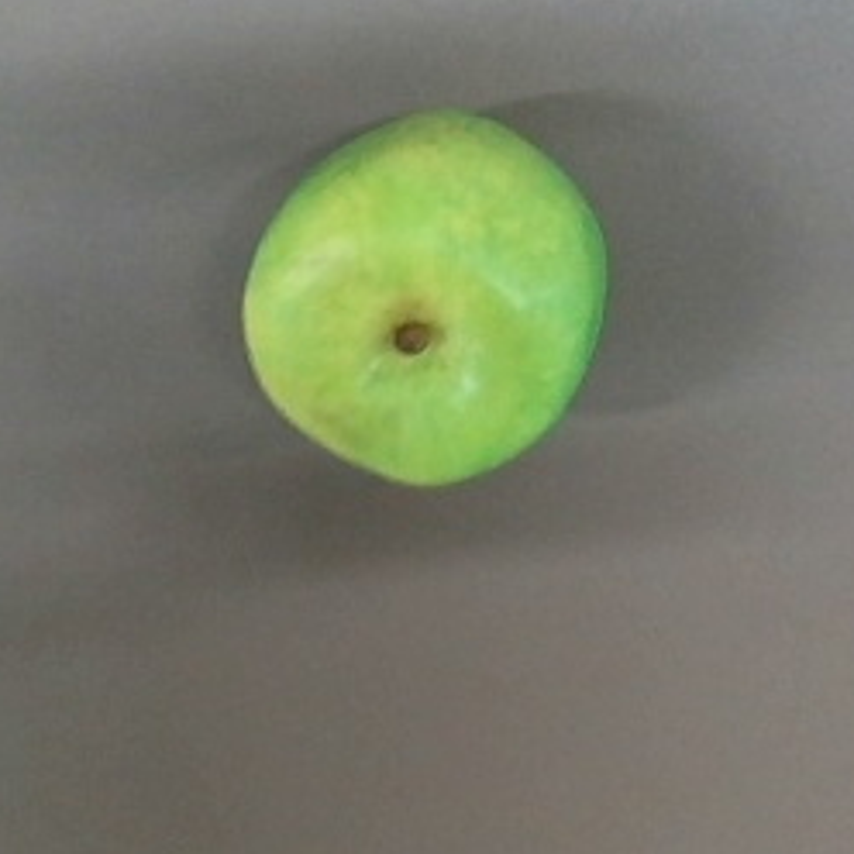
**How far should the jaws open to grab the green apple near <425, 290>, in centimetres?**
~7.4 cm.

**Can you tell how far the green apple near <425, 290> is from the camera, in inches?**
~10.9 in.

